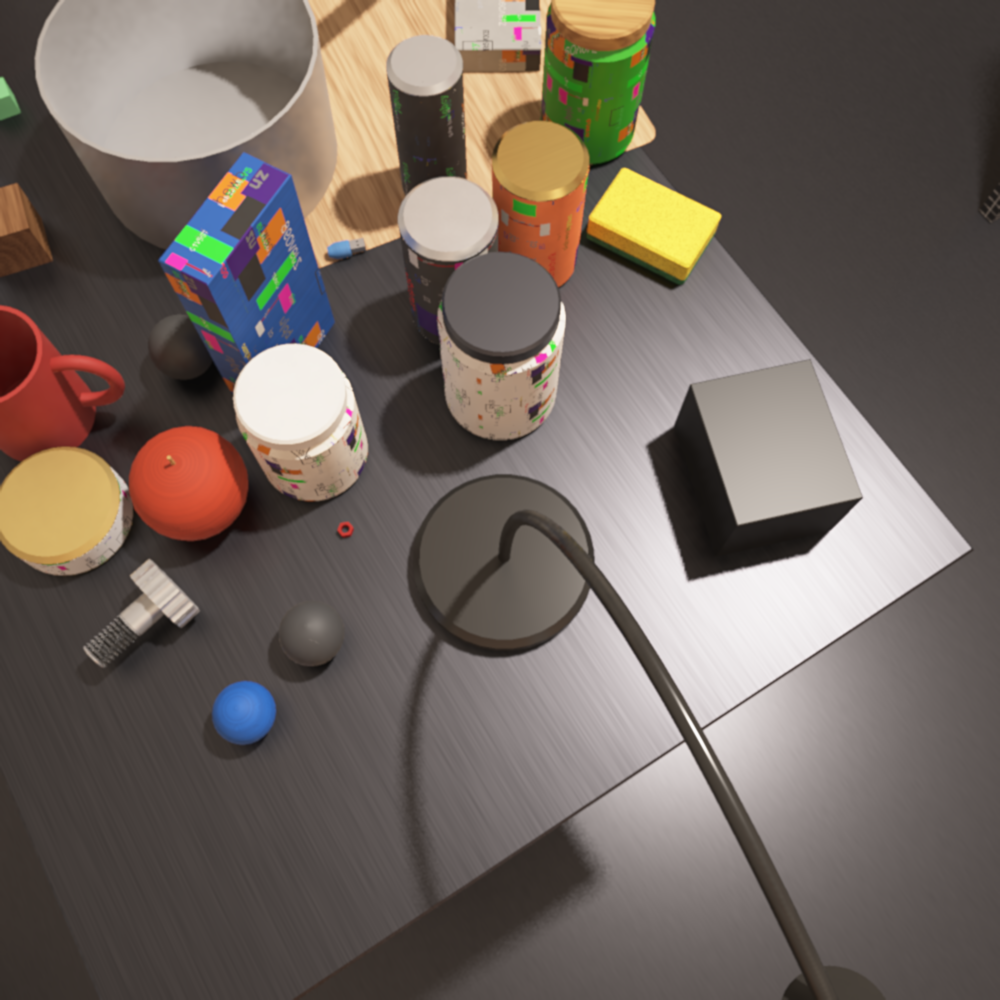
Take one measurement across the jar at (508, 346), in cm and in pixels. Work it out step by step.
Actual size ≈ 7.7 cm
Edges: (440, 346), (561, 346)
Size in the image = 561 - 440 = 121 px
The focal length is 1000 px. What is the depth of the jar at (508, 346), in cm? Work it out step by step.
Distance = focal length * actual size / size in the image = 1000 * 7.7 / 121 = 63.6 cm
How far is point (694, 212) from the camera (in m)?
0.770
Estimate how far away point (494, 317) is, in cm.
62.2
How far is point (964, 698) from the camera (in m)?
1.534
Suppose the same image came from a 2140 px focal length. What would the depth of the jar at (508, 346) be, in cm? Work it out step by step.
Distance = focal length * actual size / size in the image = 2140 * 7.7 / 121 = 136.2 cm
